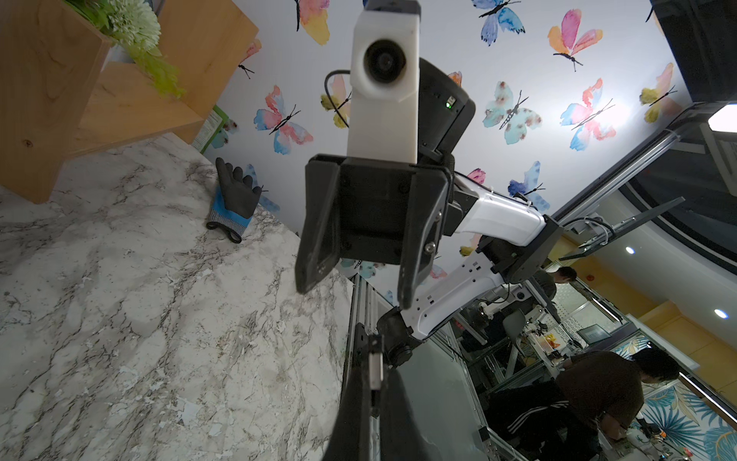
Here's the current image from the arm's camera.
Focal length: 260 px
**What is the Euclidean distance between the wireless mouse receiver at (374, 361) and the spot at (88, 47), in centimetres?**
Looks like 38.3 centimetres.

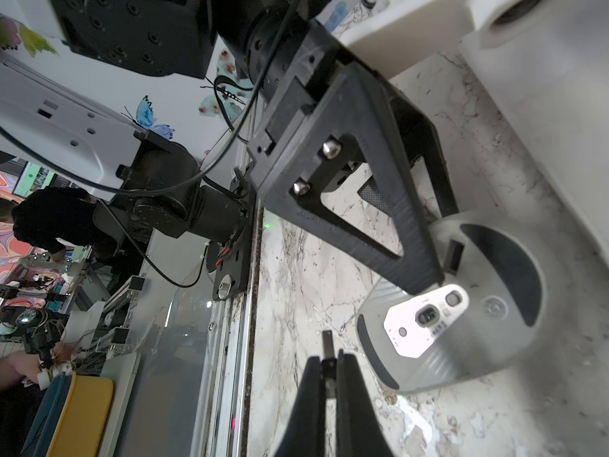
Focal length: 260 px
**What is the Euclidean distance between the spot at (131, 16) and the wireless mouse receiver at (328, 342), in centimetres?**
Looks like 16.1 centimetres.

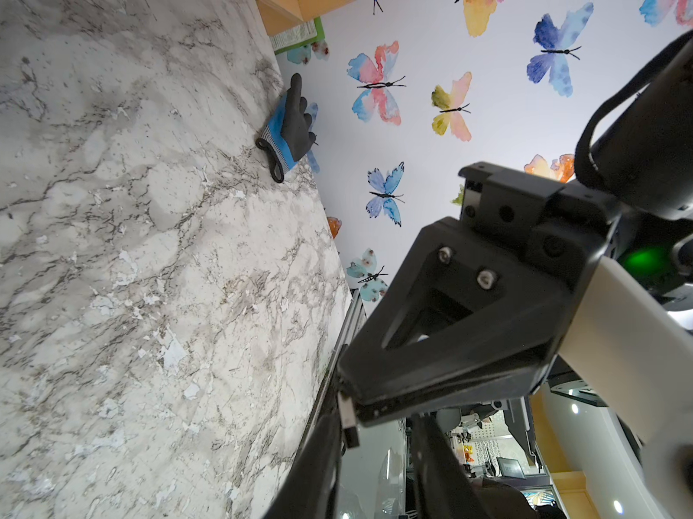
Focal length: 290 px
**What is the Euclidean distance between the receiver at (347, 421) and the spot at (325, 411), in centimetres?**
Looks like 43.5 centimetres.

